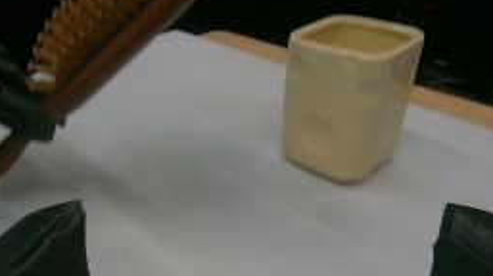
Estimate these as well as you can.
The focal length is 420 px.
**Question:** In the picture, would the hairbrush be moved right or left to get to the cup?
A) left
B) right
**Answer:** B)

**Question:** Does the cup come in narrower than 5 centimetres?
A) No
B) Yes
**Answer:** A)

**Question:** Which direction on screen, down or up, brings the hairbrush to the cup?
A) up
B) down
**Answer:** B)

